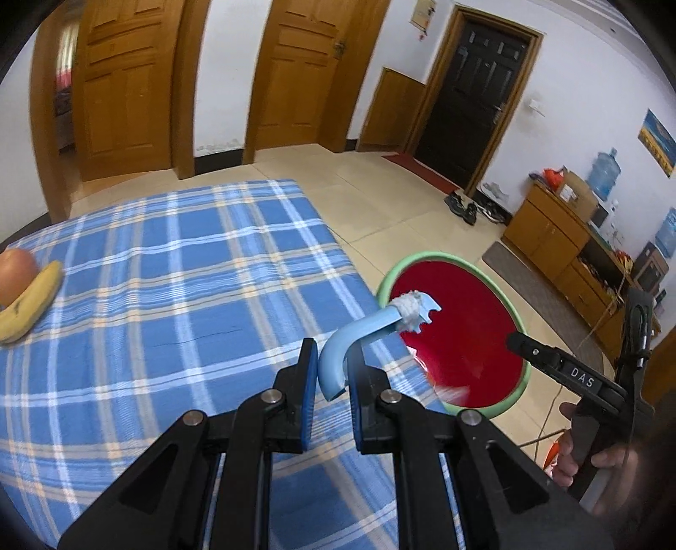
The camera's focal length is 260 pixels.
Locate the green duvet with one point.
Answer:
not in this picture
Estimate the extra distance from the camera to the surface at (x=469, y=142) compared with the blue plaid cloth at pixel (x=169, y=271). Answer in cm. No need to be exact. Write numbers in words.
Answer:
one hundred ninety centimetres
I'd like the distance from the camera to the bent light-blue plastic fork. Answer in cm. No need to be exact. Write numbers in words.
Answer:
eleven centimetres
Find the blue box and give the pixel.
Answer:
can't see any blue box
